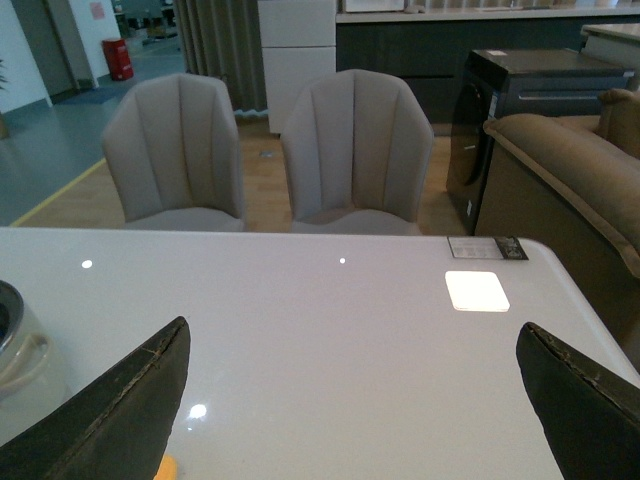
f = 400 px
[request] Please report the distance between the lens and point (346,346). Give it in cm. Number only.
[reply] 57.0
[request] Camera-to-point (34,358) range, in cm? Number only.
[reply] 39.8
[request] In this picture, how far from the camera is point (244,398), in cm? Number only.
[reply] 49.6
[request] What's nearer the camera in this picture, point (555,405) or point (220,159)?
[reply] point (555,405)
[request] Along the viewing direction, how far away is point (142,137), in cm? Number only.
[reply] 126.4
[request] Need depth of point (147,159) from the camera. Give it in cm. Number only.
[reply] 130.3
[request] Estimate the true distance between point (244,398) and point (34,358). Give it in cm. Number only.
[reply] 23.1
